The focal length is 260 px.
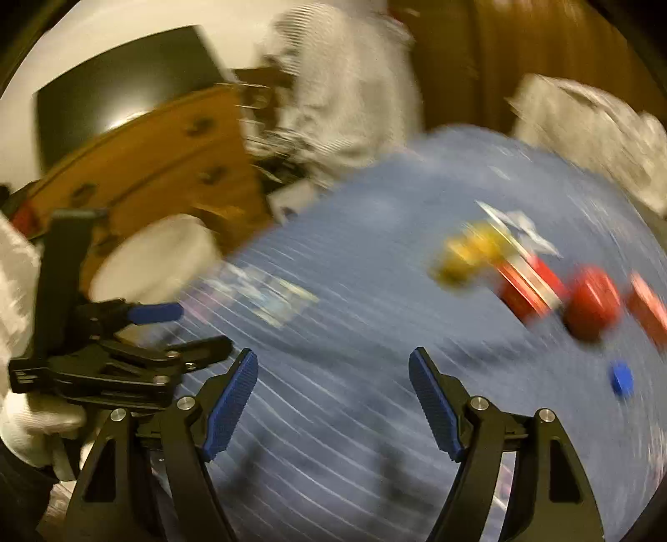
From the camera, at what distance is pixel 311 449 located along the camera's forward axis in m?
0.15

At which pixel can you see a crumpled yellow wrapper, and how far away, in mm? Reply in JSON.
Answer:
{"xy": [466, 254], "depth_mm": 240}

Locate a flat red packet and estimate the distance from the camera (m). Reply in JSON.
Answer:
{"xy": [530, 287], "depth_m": 0.199}

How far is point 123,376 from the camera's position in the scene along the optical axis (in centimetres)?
9.8

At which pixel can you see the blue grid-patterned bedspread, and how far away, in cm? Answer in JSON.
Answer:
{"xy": [354, 259], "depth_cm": 29.6}

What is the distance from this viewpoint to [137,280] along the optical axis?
0.42 meters

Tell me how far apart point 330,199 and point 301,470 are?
38.4 centimetres

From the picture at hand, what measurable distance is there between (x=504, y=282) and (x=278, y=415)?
0.24 meters

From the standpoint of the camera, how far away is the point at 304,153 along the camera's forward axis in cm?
97.6

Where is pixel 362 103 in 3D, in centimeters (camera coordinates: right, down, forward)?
(15.3, -94.7, 108.4)

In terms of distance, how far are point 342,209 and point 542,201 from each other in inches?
16.54

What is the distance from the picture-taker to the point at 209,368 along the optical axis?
0.20m

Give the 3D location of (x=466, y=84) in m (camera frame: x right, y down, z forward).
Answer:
(1.195, -1.798, 1.509)

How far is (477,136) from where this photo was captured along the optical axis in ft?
2.37

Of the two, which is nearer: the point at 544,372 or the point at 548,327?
the point at 544,372

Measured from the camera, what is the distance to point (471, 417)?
0.219ft

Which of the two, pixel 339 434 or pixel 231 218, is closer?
pixel 339 434

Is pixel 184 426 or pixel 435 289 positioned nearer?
pixel 184 426

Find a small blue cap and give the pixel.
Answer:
(621,377)

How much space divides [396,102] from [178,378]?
1.79 meters

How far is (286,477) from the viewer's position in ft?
0.44
